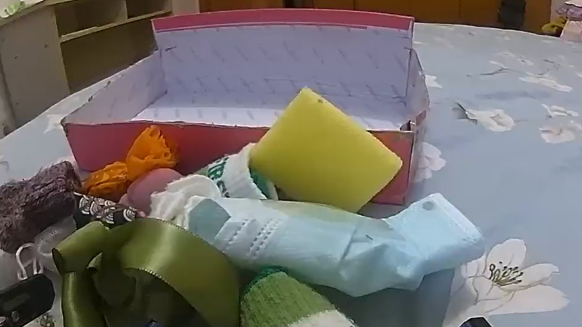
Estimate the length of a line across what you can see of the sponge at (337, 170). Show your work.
Actual size ≈ 6.4 cm
Edge pixels: (273, 123), (373, 197)
Size in pixels = √((373 − 273)² + (197 − 123)²) = 124 px
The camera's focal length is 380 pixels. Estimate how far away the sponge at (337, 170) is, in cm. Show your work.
Depth = focal length × actual size ÷ size in pixels = 380 × 6.4 ÷ 124 = 19.6 cm
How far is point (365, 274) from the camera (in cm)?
14.4
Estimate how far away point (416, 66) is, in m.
0.298
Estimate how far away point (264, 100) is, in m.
0.366
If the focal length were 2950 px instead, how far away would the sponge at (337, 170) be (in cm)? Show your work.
Depth = focal length × actual size ÷ size in pixels = 2950 × 6.4 ÷ 124 = 152.3 cm
